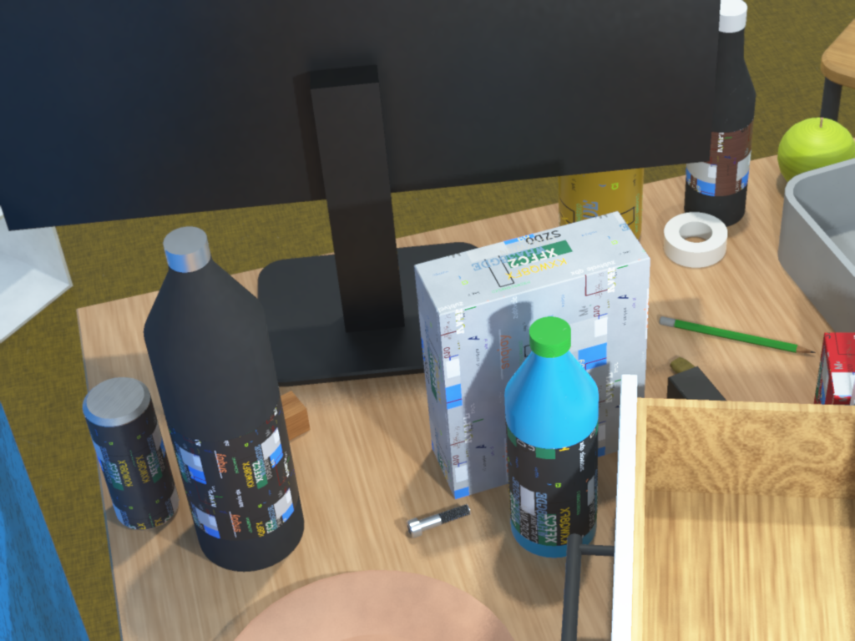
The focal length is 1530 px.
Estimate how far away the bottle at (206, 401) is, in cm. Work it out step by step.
True size ≈ 8.5 cm
Opposite edges: (164, 412), (277, 384)
Size in pixels = √((277 − 164)² + (412 − 384)²) = 116 px
Distance = focal length × true size / size in pixels = 1530 × 8.5 / 116 = 112.1 cm
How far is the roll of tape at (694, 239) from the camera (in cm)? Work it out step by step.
True size ≈ 5.9 cm
Opposite edges: (664, 239), (726, 239)
Size in pixels = 726 − 664 = 62 px
Distance = focal length × true size / size in pixels = 1530 × 5.9 / 62 = 145.6 cm
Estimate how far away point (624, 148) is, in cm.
132.5
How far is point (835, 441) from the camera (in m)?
1.176
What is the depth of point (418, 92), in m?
1.270
